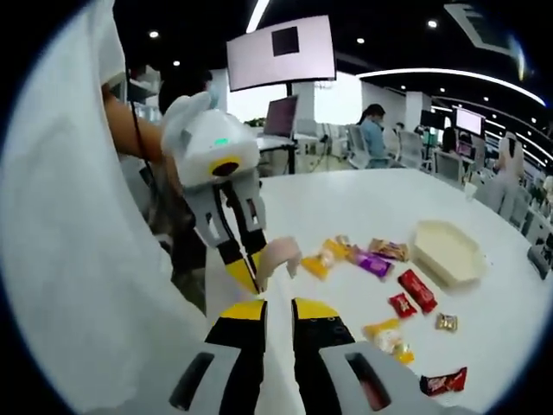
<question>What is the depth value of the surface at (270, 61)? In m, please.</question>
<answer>Close to 0.657m.</answer>
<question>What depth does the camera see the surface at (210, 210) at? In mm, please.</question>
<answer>That's 173mm.</answer>
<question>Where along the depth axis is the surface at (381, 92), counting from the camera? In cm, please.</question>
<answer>409.6cm, roughly.</answer>
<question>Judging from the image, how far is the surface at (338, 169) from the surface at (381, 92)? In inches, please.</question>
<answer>About 138.0in.</answer>
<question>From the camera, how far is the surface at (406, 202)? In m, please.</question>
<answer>Roughly 0.491m from the viewpoint.</answer>
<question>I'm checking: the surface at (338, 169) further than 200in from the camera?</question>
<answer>no</answer>
